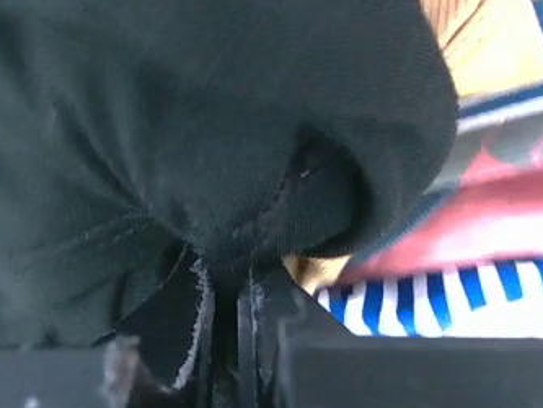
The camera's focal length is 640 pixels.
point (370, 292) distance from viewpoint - 18.7cm
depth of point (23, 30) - 12.2cm
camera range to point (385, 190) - 11.5cm
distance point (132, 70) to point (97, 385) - 8.5cm
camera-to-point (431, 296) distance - 18.2cm
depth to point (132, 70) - 11.0cm
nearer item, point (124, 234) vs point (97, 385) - Point (97, 385)
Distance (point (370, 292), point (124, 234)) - 7.8cm
